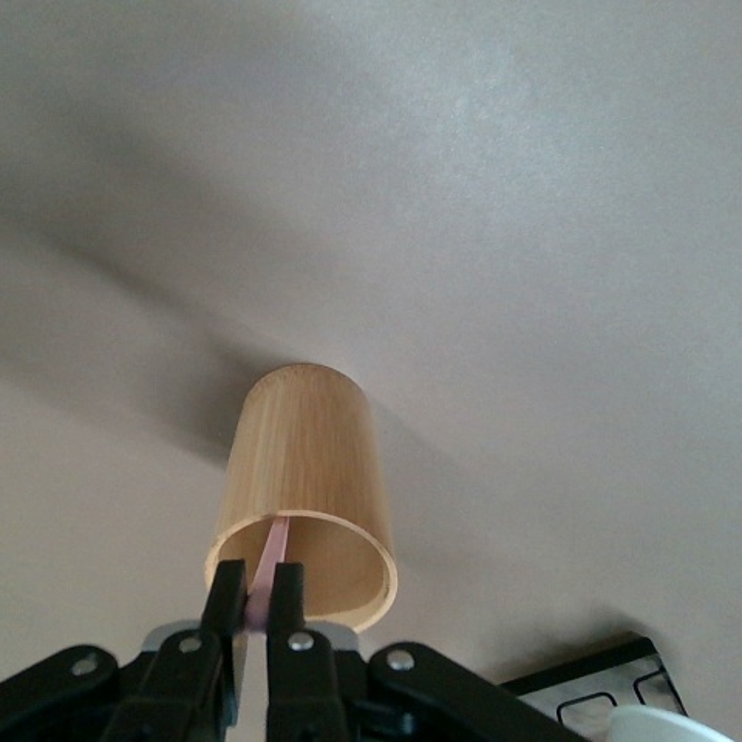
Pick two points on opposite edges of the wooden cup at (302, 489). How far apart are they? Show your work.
Actual size ~ 7.7 cm
Edge pixels: (227, 473), (387, 508)
Apparent size = sqrt((387 - 227)**2 + (508 - 473)**2) = 164 px
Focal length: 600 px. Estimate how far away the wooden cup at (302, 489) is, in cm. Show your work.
Distance = focal length * actual size / apparent size = 600 * 7.7 / 164 = 28.2 cm
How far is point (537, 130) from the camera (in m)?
0.28
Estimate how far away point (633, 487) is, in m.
0.37
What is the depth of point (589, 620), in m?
0.43
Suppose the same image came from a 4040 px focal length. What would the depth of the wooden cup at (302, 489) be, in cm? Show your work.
Distance = focal length * actual size / apparent size = 4040 * 7.7 / 164 = 189.7 cm
